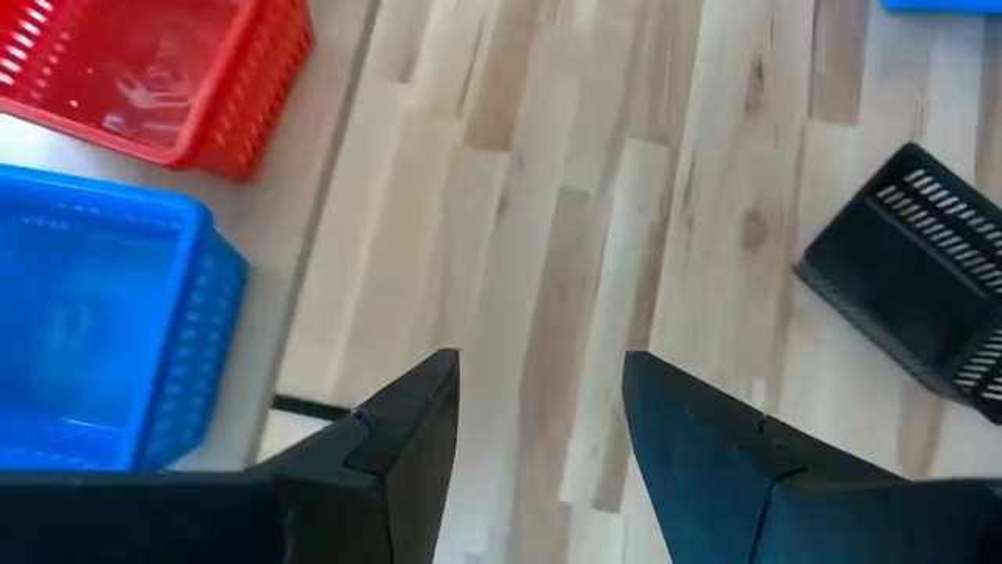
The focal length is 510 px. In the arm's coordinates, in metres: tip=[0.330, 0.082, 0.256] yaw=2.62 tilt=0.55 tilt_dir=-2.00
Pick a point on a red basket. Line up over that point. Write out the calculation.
Red basket: pixel (158, 77)
Going straight down, the gripper lands at: (541, 385)
Offset right in the image ≈ -0.200 m
Offset up in the image ≈ 0.159 m
Image right, in the arm's axes = (cos(yaw), sin(yaw)) = (cos(2.62), sin(2.62)) = (-0.867, 0.498)
Image up, in the arm's axes = (-sin(yaw), cos(yaw)) = (-0.498, -0.867)
Move = offset right × image right + offset up × image up = -0.200 × (-0.867, 0.498) + 0.159 × (-0.498, -0.867) = (0.094, -0.237) m
Goal = tip + move = (0.330, 0.082) + (0.094, -0.237) = (0.424, -0.155) m
Length of the move = √(0.094² + (-0.237)²) = 0.255 m
Lined up before moving (within 0.02 m)? 0.255 ≥ 0.02, so no
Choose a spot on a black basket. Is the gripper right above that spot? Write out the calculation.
Black basket: pixel (902, 260)
Going straight down, the gripper lands at: (541, 385)
Offset right in the image ≈ 0.273 m
Offset up in the image ≈ 0.090 m
Image right, in the arm's axes = (cos(yaw), sin(yaw)) = (cos(2.62), sin(2.62)) = (-0.867, 0.498)
Image up, in the arm's axes = (-sin(yaw), cos(yaw)) = (-0.498, -0.867)
Move = offset right × image right + offset up × image up = 0.273 × (-0.867, 0.498) + 0.090 × (-0.498, -0.867) = (-0.282, 0.058) m
Goal = tip + move = (0.330, 0.082) + (-0.282, 0.058) = (0.048, 0.140) m
Length of the move = √((-0.282)² + 0.058²) = 0.288 m
Lined up (within 0.02 m)? 0.288 ≥ 0.02, so no
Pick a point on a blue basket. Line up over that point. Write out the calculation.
Blue basket: pixel (122, 274)
Going straight down, the gripper lands at: (541, 385)
Offset right in the image ≈ -0.208 m
Offset up in the image ≈ 0.052 m
Image right, in the arm's axes = (cos(yaw), sin(yaw)) = (cos(2.62), sin(2.62)) = (-0.867, 0.498)
Image up, in the arm's axes = (-sin(yaw), cos(yaw)) = (-0.498, -0.867)
Move = offset right × image right + offset up × image up = -0.208 × (-0.867, 0.498) + 0.052 × (-0.498, -0.867) = (0.154, -0.149) m
Goal = tip + move = (0.330, 0.082) + (0.154, -0.149) = (0.484, -0.067) m
Length of the move = √(0.154² + (-0.149)²) = 0.214 m
Lined up before moving (within 0.02 m)? 0.214 ≥ 0.02, so no
